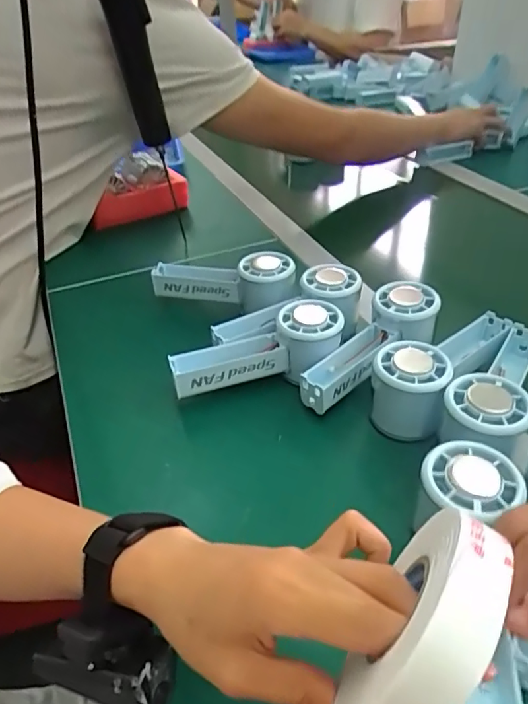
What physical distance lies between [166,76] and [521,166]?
661 millimetres

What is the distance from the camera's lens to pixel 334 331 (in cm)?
43.3

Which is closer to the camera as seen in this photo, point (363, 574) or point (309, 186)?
point (363, 574)

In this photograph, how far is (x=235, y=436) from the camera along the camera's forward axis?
1.430 ft

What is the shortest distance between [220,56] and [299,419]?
443mm

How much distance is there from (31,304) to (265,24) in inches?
65.51

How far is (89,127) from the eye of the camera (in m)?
0.60

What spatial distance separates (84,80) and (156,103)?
0.08m

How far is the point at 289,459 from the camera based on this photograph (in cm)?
41.4

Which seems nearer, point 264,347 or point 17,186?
point 264,347

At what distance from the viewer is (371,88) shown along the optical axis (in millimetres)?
1261

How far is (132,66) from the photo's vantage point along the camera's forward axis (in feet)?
1.83

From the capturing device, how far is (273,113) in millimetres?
719

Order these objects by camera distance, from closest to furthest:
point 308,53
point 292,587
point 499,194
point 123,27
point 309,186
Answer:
point 292,587, point 123,27, point 499,194, point 309,186, point 308,53

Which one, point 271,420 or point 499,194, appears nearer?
point 271,420

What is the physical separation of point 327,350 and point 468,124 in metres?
0.68

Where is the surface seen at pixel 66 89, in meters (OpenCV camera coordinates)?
(-0.213, -0.284, 0.564)

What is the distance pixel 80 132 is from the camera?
23.55 inches

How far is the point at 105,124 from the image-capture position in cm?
59.9

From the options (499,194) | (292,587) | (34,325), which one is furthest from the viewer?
(499,194)

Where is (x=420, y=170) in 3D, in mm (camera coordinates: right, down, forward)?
(278, -322, 924)

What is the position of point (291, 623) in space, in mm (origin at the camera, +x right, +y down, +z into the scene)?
(10, 101, 193)

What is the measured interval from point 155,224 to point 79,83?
0.20 m
